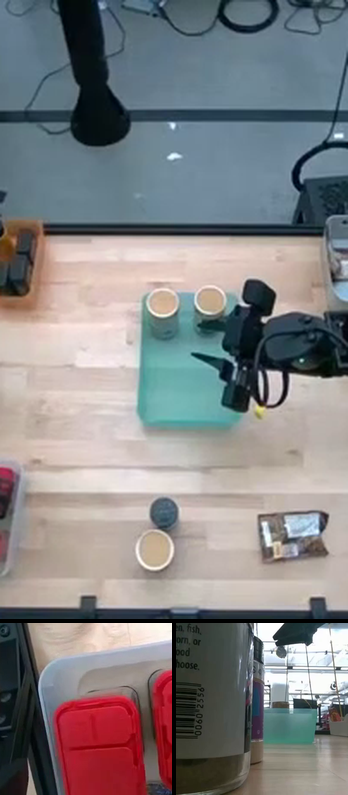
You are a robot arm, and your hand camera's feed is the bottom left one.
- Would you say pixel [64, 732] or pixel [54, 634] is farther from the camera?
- Pixel [54, 634].
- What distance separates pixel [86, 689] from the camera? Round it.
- 6in.
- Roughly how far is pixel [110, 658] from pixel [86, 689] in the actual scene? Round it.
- 1in.
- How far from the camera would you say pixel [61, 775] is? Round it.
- 7in.
